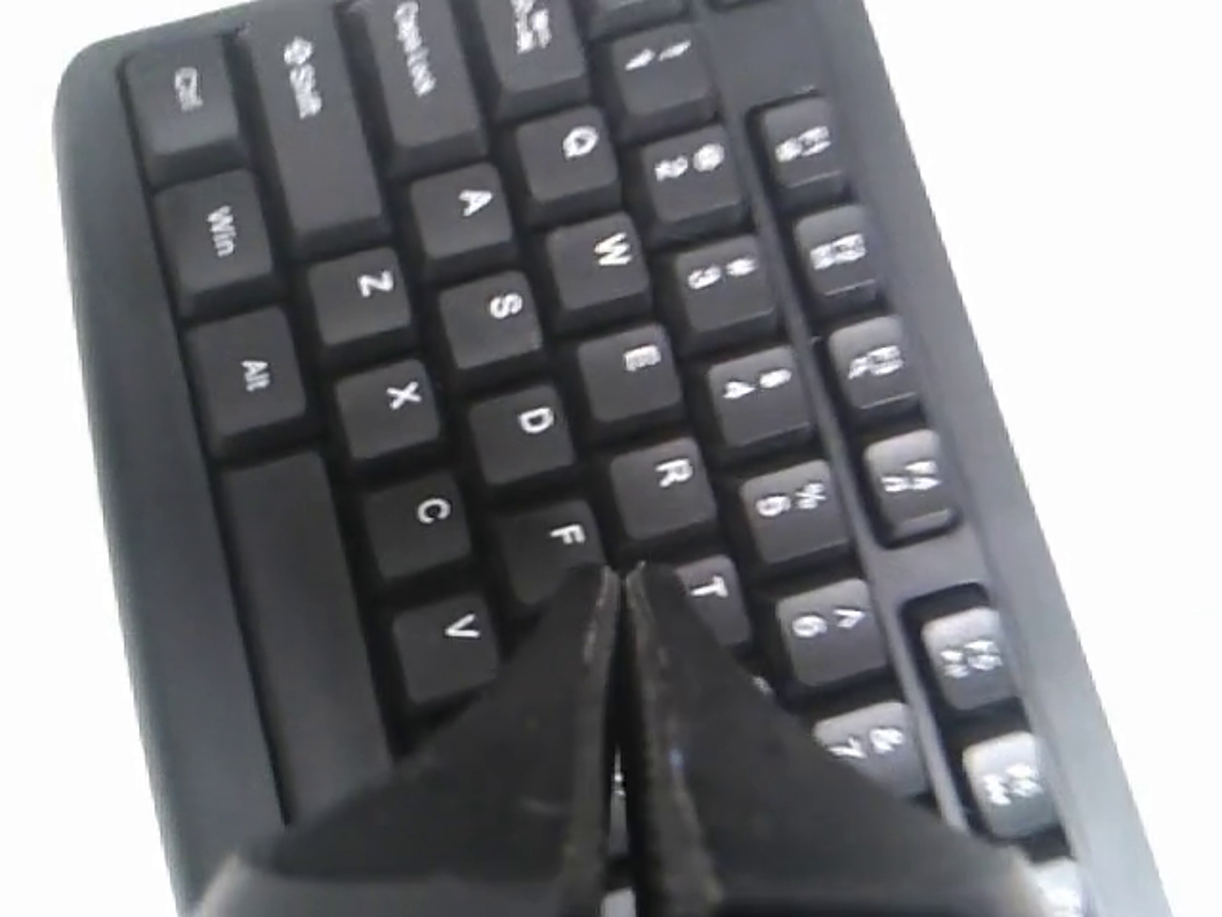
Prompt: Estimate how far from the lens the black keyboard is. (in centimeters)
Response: 15.0 cm

